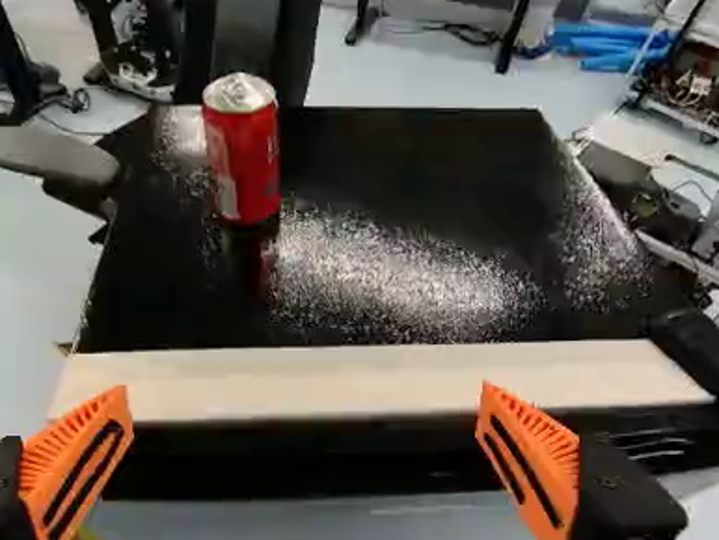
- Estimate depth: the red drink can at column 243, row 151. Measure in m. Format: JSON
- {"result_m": 0.331}
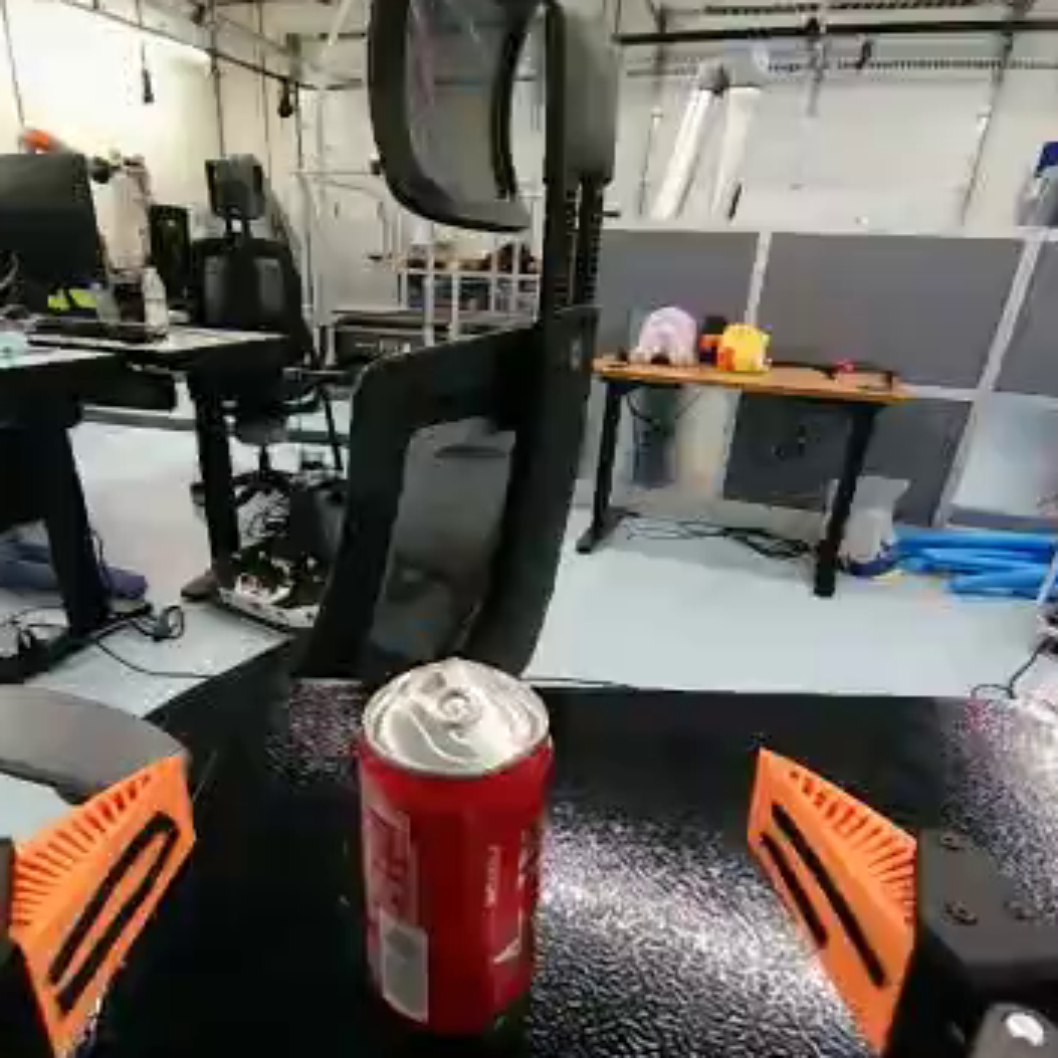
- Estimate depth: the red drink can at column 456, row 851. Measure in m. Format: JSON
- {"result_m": 0.192}
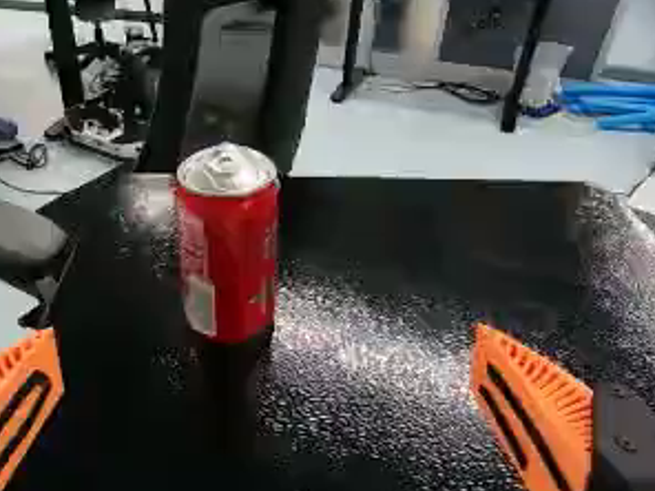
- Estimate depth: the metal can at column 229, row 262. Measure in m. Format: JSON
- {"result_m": 0.280}
